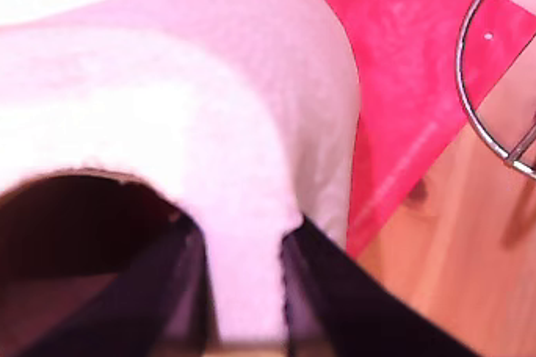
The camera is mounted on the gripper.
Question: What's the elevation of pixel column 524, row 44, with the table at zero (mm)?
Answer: around 0 mm

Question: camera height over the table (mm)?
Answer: around 427 mm

